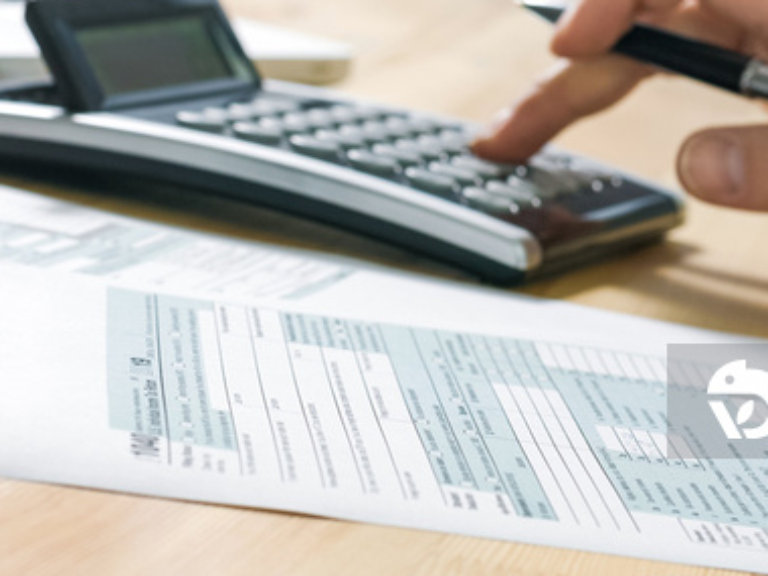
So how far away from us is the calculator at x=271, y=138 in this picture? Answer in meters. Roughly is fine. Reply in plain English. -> The calculator at x=271, y=138 has a depth from the camera of 0.55 meters.
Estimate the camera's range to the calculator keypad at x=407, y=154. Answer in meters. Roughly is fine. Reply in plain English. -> The calculator keypad at x=407, y=154 has a depth from the camera of 0.55 meters.
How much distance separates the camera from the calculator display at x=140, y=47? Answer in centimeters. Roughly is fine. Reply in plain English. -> The calculator display at x=140, y=47 has a depth from the camera of 57 centimeters.
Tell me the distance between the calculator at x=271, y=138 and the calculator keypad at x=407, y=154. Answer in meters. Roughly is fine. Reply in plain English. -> The segment joining the calculator at x=271, y=138 and the calculator keypad at x=407, y=154 has a length of 0.03 meters.
